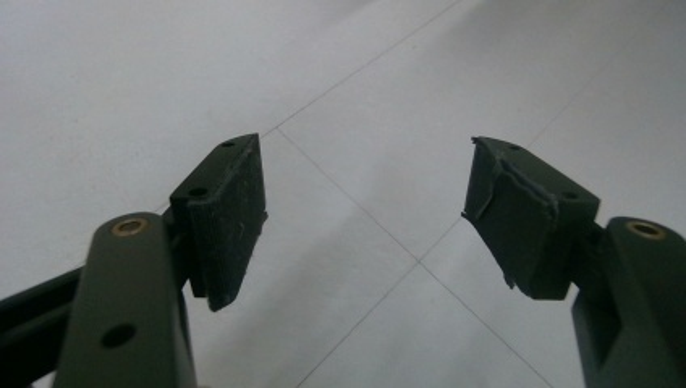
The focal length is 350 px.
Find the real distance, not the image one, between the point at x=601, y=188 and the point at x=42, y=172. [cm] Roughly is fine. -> 26
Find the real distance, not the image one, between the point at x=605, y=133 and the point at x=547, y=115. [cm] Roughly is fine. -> 3
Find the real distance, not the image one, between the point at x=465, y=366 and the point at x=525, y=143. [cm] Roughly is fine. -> 11
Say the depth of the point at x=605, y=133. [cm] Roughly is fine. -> 18
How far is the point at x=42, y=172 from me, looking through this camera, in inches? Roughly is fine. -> 6
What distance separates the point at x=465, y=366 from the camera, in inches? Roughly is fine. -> 5
